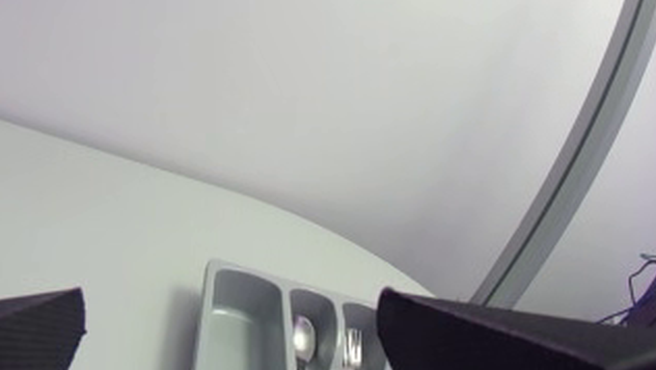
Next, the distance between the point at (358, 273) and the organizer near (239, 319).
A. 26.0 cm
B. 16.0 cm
A
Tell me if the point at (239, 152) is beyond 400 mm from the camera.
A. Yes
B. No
A
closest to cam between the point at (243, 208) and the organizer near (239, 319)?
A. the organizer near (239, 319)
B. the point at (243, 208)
A
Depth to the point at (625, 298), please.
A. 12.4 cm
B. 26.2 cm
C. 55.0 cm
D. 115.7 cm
D
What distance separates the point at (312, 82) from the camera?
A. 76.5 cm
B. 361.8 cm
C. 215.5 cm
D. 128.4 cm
A
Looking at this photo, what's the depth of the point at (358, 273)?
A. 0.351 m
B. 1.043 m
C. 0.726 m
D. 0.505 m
C
